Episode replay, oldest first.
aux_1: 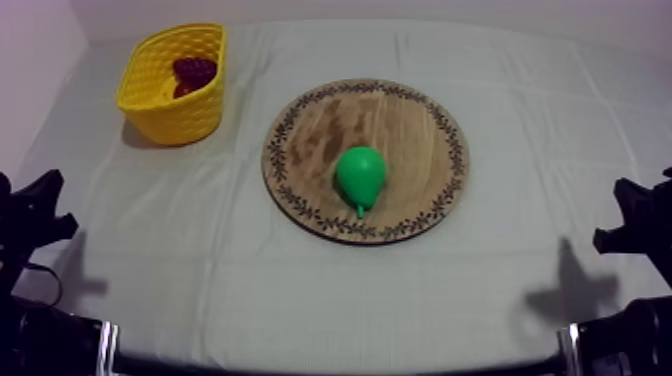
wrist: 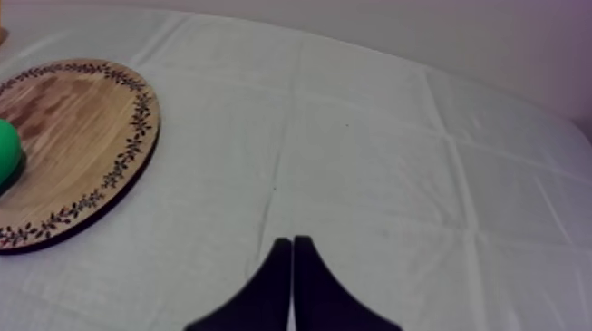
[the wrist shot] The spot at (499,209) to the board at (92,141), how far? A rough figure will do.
48 centimeters
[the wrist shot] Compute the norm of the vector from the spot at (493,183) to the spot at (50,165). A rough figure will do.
53 centimeters
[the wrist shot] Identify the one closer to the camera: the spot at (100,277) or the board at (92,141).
The spot at (100,277)
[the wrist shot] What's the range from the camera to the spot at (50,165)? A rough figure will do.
30 centimeters
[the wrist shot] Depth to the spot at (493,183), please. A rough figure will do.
42 centimeters
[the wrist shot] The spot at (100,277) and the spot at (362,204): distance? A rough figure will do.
26 centimeters
